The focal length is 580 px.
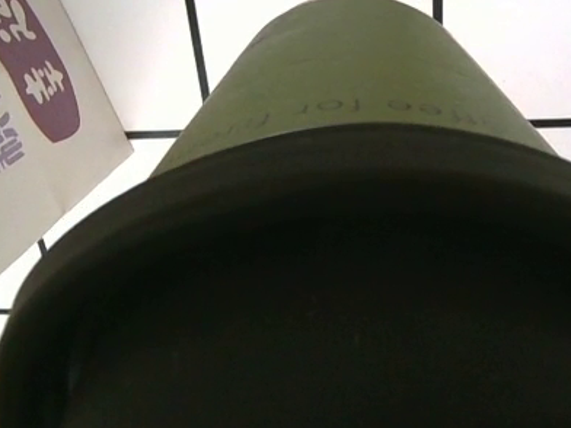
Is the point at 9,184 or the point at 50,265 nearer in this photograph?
the point at 50,265

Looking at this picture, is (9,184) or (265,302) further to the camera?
(9,184)

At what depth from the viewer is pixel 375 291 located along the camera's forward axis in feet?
0.20

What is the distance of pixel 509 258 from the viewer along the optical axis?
0.06m

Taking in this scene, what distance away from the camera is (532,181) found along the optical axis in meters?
0.06

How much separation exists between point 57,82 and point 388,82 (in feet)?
0.60

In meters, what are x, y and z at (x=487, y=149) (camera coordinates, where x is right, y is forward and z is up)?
(0.022, 0.061, 0.007)

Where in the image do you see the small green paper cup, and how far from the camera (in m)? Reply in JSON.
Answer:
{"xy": [351, 70], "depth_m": 0.090}

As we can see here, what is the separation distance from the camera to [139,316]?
69 mm

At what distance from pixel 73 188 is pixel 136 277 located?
0.17 meters

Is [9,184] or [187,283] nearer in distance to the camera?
[187,283]

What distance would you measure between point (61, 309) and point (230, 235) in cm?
2.2

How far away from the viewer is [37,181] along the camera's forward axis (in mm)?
213

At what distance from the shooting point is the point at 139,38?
24.6 cm

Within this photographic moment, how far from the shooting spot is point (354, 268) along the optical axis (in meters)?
0.06

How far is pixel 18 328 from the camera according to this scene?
0.232 ft

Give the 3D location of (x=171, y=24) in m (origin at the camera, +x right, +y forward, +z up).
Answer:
(-0.047, 0.241, 0.079)

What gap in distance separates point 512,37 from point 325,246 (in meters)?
0.19
